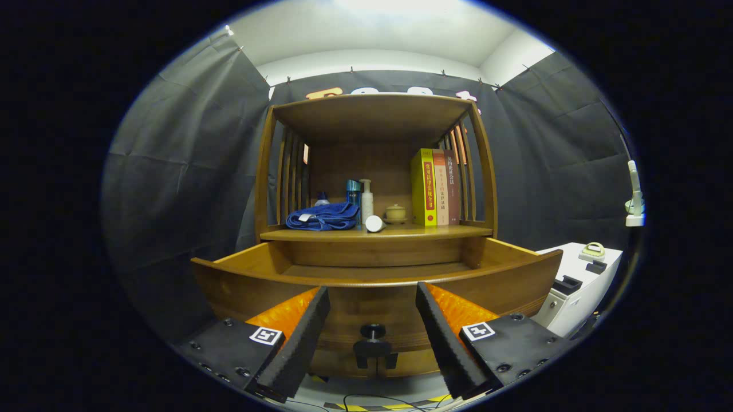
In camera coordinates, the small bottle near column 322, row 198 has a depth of 72 cm.
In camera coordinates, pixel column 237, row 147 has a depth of 81 cm.
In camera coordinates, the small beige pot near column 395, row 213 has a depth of 67 cm.
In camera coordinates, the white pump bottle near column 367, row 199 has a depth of 71 cm.
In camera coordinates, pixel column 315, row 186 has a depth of 76 cm.
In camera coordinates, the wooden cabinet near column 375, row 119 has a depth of 54 cm.
